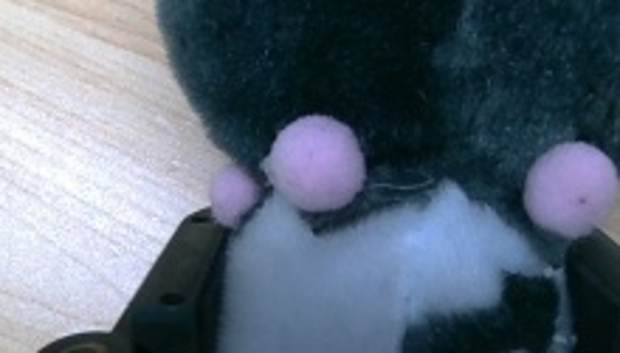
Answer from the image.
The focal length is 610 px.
Operator: What's the depth to the small plush toy located at <438, 60>? (in millimeters) Tell me briefly.
Robot: About 68 millimetres.
Operator: how far away is the surface at <32, 184> from the small plush toy located at <438, 60>
(in millimeters) Tell me briefly.
Robot: 91 millimetres or so.
Operator: What's the spatial distance between the surface at <449, 171> and the surface at <257, 24>? (in millimeters) Tell me briefly.
Robot: Around 27 millimetres, point to point.
Operator: is the surface at <60, 351> closer than 39 millimetres to the camera
(yes/no)
Robot: No.
Operator: Can you estimate how far the surface at <320, 105> is from the surface at <66, 105>? (in millimeters) Tell me briefly.
Robot: Roughly 72 millimetres.
Operator: Tell me the distance between the camera and the surface at <32, 184>. (in millimeters) Tell me briefly.
Robot: Around 124 millimetres.
Operator: When you look at this photo, can you tell me which of the two, the surface at <66, 105> or the surface at <449, 171>, is positioned farther away from the camera that took it? Tell me briefly.
Robot: The more distant is the surface at <66, 105>.
